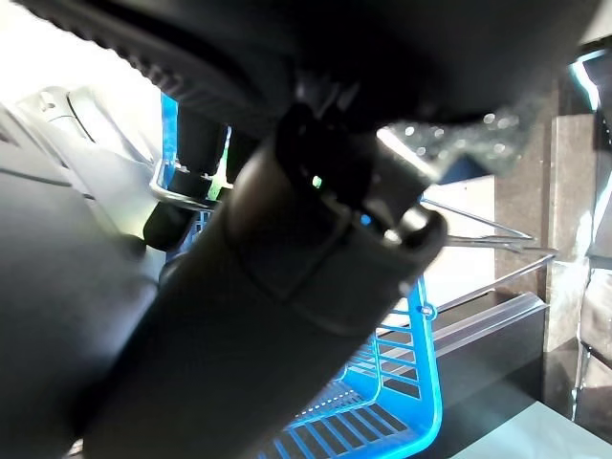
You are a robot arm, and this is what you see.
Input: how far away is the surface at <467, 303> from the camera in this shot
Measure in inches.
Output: 29.7 in from the camera.
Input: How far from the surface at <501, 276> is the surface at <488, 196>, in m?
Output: Approximately 0.225 m.
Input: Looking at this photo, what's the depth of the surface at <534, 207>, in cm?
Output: I'd estimate 66.6 cm.
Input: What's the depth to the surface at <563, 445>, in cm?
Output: It's about 63.3 cm away.
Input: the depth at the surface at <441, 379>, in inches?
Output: About 23.4 in.
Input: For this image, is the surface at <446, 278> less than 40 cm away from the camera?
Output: No
